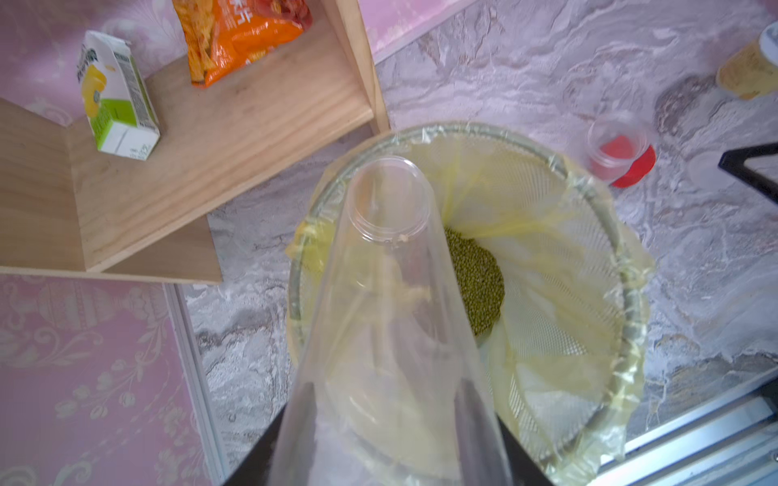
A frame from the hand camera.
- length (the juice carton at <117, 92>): 14.8 cm
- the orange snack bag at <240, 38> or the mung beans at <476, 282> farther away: The mung beans
